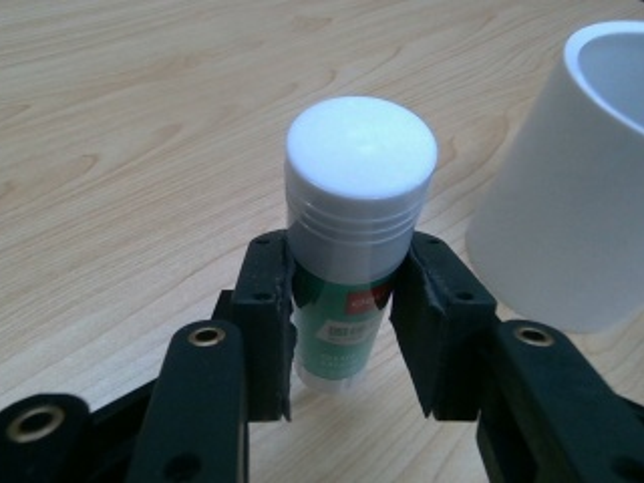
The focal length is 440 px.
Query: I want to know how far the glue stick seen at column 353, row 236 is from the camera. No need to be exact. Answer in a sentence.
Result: The camera depth at the glue stick seen at column 353, row 236 is 8cm.
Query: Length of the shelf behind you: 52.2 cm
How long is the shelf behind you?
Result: The shelf behind me is 52.2 cm long.
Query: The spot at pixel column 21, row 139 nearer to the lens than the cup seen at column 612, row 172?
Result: Nope.
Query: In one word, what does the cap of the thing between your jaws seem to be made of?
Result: Plastic
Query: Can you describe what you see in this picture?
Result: My black gripper jaws are around a glue stick with a white cap and a green label, with a white cup to the right on a light wood-grain surface.
